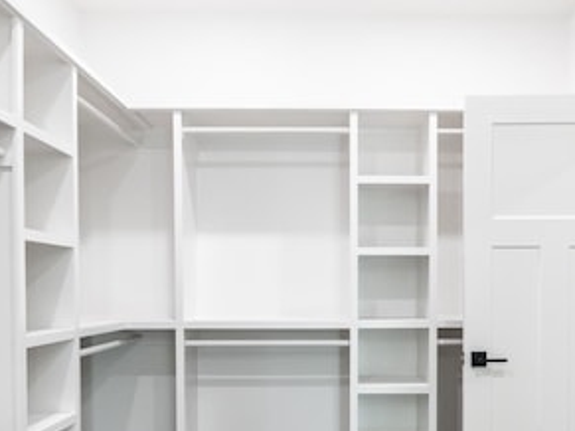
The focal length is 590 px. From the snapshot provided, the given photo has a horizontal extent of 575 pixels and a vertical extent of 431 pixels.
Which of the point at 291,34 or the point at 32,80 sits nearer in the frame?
the point at 32,80

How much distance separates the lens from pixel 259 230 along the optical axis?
11.3 feet

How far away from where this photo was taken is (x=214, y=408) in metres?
3.33

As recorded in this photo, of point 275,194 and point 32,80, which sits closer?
point 32,80

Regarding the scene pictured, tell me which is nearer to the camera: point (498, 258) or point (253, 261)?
point (498, 258)

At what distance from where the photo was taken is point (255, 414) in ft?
10.8

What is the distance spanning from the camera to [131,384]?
336cm

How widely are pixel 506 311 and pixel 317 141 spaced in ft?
4.86

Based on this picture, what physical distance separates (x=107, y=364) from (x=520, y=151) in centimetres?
245

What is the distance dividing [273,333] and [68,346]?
117 cm

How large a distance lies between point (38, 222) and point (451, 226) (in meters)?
2.10

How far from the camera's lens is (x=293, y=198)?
135 inches

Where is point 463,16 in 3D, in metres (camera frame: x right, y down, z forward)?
(0.99, -1.09, 3.40)

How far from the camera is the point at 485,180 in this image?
2.52 meters

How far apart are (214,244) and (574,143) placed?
6.40 feet

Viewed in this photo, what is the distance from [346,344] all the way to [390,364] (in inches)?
15.6

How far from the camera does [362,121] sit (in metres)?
3.22

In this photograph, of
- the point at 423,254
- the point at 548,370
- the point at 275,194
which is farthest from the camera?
the point at 275,194

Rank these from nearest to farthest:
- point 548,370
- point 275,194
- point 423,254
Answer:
point 548,370, point 423,254, point 275,194

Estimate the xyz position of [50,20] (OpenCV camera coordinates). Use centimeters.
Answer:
(-113, -92, 315)

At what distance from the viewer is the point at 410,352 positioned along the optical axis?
3.26 meters

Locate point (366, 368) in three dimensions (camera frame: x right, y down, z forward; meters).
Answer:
(0.45, 0.88, 3.28)

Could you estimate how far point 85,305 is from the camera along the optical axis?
135 inches
